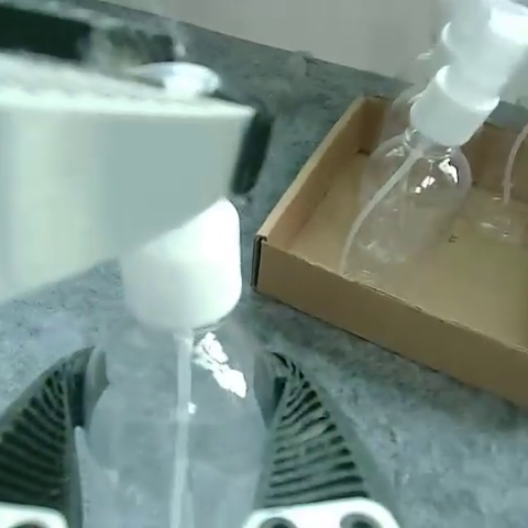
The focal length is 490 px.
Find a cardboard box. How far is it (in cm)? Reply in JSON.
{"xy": [459, 308], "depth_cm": 25.7}
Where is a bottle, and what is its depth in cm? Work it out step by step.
Location: (177, 385)
Edge pixels: (89, 363), (264, 363)
Span in pixels = 264 - 89 = 175 px
Real span: about 3.9 cm
Distance from the camera = focal length * real span / span in pixels = 490 * 3.9 / 175 = 10.9 cm
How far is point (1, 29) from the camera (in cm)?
8.4
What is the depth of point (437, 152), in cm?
17.9
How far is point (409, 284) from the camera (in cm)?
26.8
